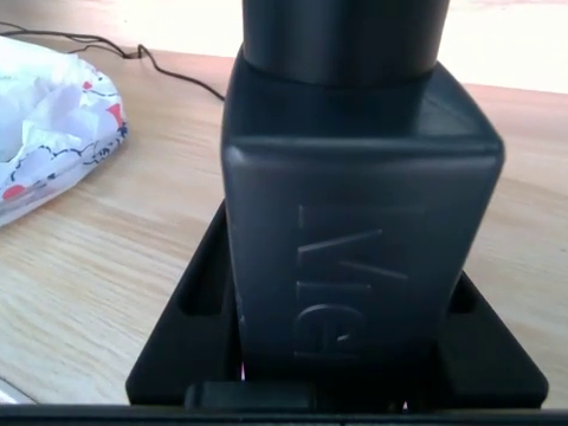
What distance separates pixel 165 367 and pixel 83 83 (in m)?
0.402

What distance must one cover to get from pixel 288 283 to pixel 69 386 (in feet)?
0.556

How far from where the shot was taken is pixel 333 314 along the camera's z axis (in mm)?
67

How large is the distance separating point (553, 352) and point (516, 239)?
87mm

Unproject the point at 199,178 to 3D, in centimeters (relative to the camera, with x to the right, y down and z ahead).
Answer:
(-6.9, -2.9, 32.5)

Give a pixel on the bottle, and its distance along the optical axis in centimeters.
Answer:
[353,225], 5.6 centimeters

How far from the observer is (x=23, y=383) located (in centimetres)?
18.3

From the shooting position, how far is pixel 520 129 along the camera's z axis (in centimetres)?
38.0

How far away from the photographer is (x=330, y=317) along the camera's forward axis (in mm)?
67

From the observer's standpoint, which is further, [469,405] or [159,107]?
[159,107]

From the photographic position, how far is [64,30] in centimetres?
75.8

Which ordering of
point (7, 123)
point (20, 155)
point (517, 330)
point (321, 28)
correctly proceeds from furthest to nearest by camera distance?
point (7, 123)
point (20, 155)
point (517, 330)
point (321, 28)

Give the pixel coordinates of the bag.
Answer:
(5, 130)

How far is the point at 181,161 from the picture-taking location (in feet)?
1.145

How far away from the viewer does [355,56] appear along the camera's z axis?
56 mm

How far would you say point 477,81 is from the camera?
1.576 feet

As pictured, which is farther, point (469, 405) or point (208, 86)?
point (208, 86)

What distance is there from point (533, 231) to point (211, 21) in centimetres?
53.8

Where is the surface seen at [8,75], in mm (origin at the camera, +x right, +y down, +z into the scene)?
(-249, -125, 355)
